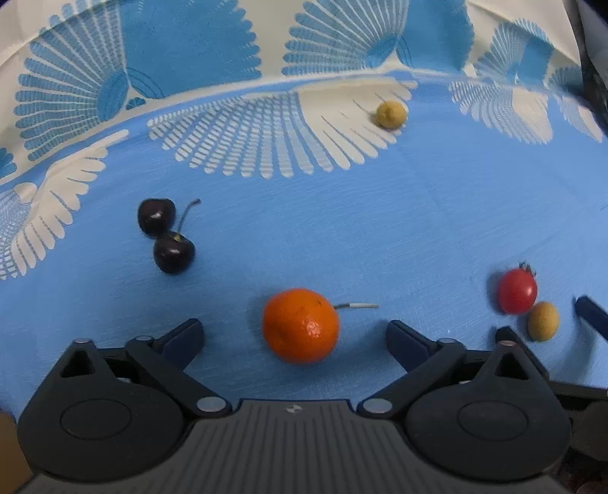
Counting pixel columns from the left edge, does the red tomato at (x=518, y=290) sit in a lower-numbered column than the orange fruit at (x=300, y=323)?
no
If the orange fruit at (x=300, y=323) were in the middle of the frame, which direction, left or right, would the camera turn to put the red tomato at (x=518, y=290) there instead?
right
